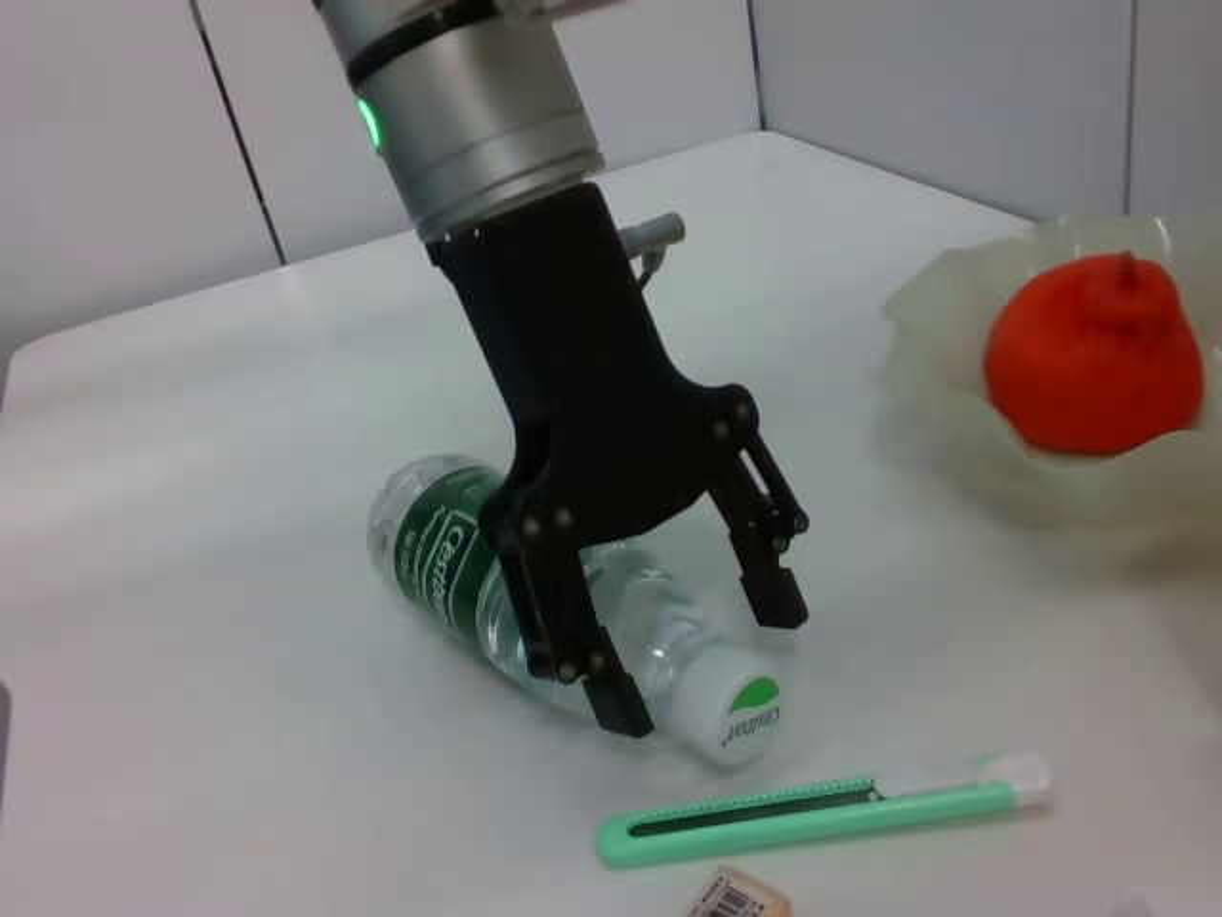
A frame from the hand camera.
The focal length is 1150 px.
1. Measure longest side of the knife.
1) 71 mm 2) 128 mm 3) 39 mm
2
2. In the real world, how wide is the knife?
16 mm.
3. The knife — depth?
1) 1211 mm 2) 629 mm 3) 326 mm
3
